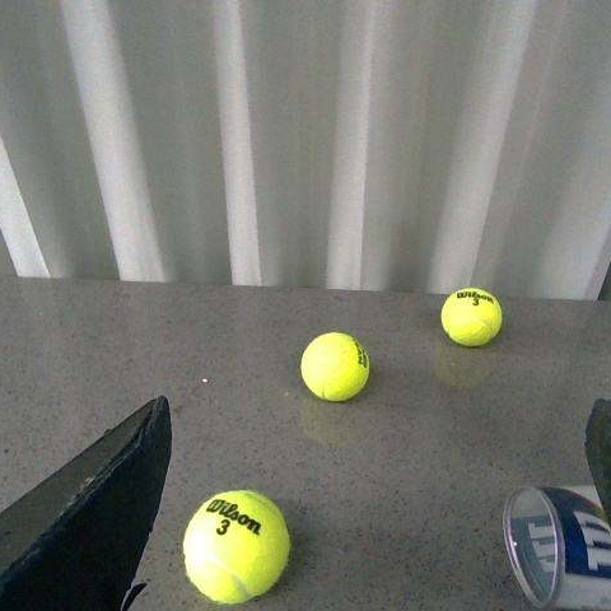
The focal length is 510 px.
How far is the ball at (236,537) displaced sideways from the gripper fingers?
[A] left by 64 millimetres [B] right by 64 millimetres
[A] left by 64 millimetres
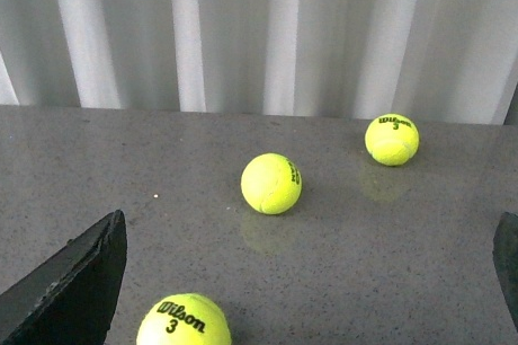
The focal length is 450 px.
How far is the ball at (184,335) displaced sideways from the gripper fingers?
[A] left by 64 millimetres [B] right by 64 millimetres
[A] left by 64 millimetres
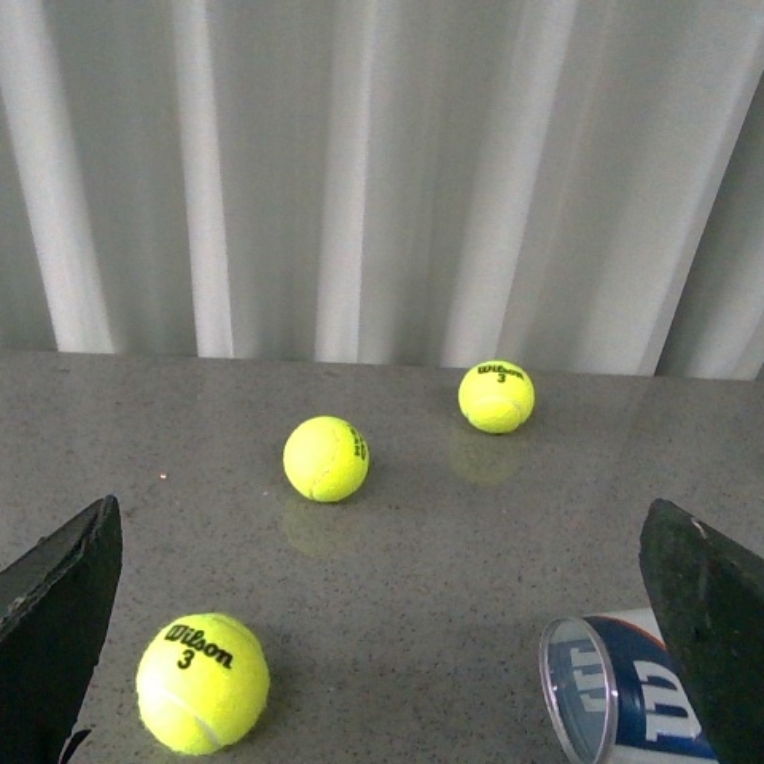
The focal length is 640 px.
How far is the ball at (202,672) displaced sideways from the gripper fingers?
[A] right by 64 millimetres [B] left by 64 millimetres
[B] left by 64 millimetres
